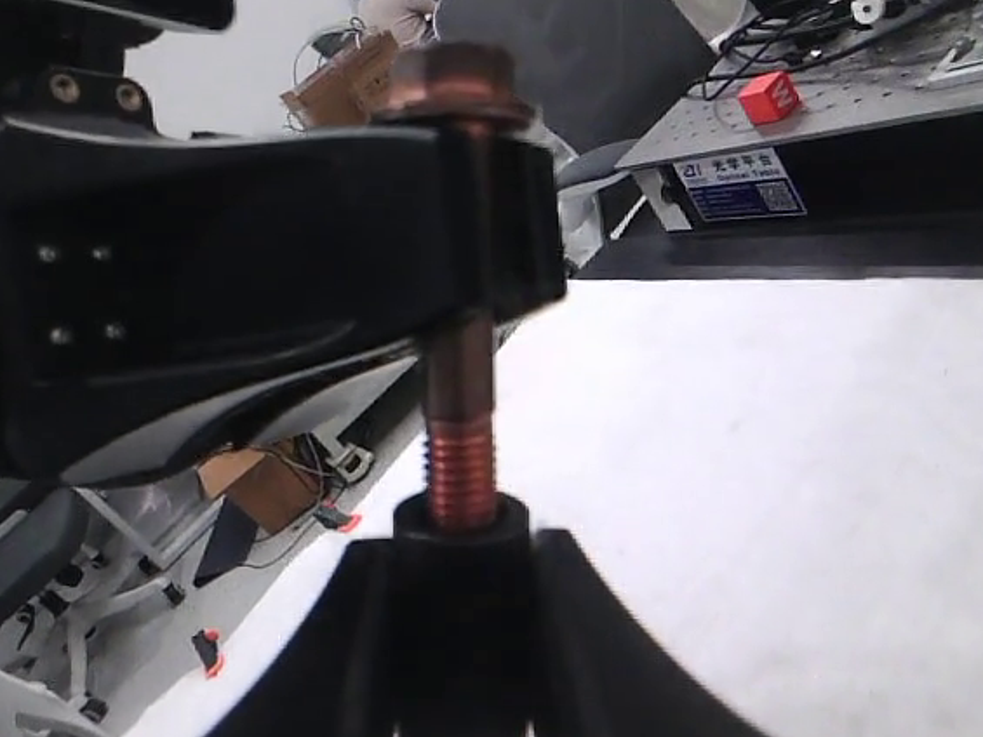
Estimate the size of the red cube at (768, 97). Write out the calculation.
Physical span: about 3.9 cm
Opposite edges: (759, 77), (780, 121)
Span in the image = sqrt((780 - 759)^2 + (121 - 77)^2) = 49 px
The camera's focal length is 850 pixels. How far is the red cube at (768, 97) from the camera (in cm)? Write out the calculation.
Distance = focal length * physical span / span in the image = 850 * 3.9 / 49 = 67.7 cm
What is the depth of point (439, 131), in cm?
9.7
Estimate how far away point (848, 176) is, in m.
0.64
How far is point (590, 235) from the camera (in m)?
1.46
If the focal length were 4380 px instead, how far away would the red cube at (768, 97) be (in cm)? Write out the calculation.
Distance = focal length * physical span / span in the image = 4380 * 3.9 / 49 = 348.6 cm
